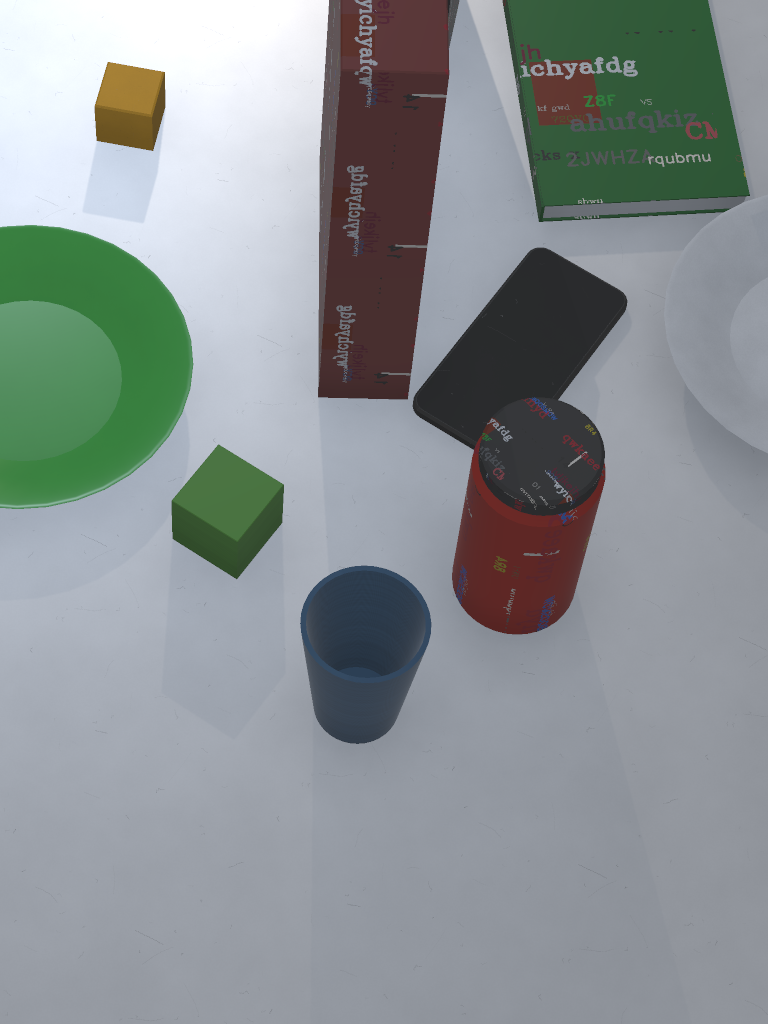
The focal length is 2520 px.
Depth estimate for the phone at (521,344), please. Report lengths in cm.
roughly 151 cm
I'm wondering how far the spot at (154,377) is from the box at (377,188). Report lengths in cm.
roughly 23 cm
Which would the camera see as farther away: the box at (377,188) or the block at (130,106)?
the block
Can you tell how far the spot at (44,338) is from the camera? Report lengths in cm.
roughly 150 cm
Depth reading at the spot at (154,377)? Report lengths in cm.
roughly 148 cm
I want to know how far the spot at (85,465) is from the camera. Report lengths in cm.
roughly 145 cm
